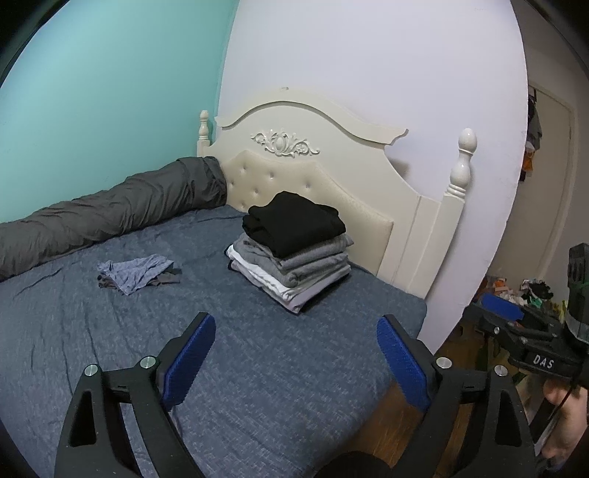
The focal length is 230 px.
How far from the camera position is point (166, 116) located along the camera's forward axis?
1.03m

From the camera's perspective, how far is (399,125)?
64.1 cm

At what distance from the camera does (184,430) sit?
29.1cm

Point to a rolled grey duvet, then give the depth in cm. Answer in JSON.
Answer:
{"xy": [110, 213], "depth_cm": 79.7}

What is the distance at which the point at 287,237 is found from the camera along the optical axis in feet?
1.72

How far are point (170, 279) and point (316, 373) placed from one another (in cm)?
53.7

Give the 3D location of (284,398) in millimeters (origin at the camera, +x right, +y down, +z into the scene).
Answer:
(-23, 299, 389)

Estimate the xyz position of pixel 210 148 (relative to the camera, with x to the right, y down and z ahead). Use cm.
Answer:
(-52.8, -63.1, 122.7)

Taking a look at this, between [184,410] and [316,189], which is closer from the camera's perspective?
[184,410]

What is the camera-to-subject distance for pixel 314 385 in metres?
0.42

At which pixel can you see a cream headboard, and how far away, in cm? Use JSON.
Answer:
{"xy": [331, 162], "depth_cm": 76.1}

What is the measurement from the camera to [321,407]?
1.218 feet

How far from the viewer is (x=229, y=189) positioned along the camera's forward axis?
1.18 meters

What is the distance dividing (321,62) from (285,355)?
1.09 meters

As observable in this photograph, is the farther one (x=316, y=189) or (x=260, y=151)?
(x=260, y=151)

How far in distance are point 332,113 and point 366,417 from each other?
0.88 m

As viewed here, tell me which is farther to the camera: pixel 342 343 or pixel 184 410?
pixel 342 343

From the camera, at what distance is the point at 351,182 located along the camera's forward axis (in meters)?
0.74

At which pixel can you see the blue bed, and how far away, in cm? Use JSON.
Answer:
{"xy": [258, 368], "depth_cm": 45.4}

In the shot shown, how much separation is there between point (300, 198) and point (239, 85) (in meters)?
0.98

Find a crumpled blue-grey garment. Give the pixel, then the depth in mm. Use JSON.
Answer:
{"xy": [136, 273], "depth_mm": 628}
